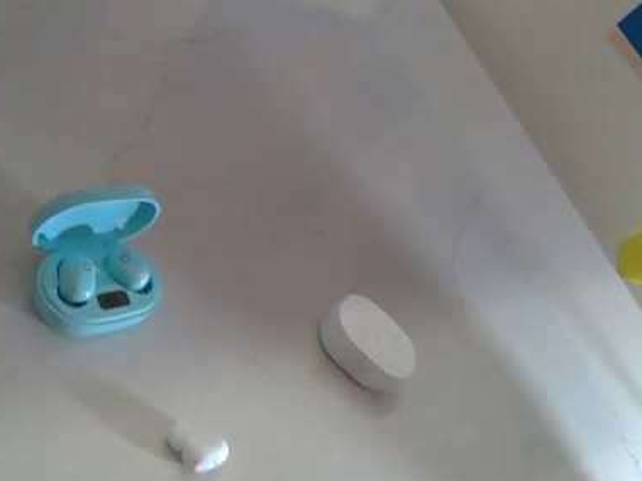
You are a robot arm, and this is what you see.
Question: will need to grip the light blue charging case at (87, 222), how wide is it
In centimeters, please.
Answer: 5 cm, roughly.

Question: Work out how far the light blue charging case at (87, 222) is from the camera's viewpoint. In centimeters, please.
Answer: It's 30 cm away.

